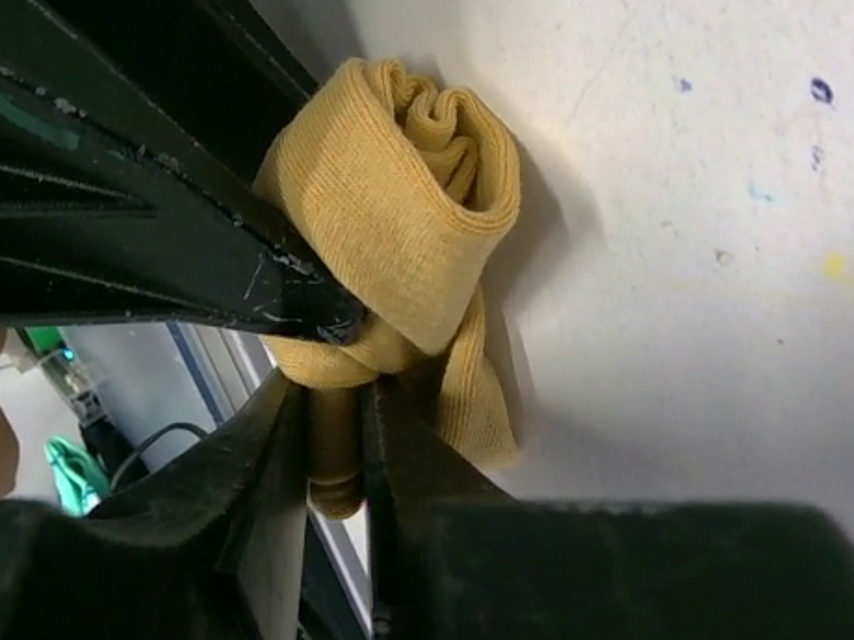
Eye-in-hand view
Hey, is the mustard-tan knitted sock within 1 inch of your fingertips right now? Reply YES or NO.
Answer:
NO
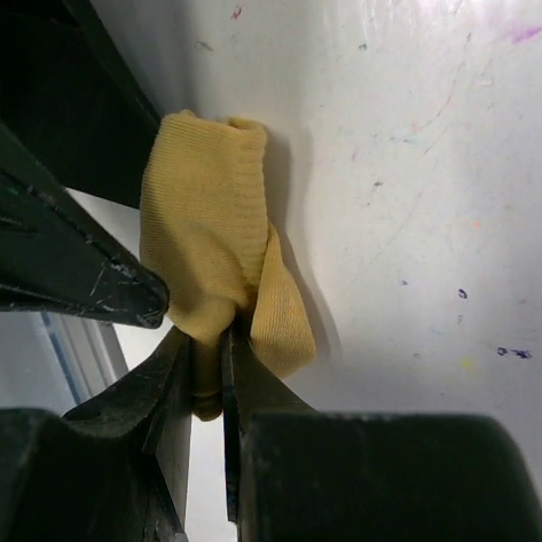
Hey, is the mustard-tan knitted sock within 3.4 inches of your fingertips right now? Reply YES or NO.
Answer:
YES
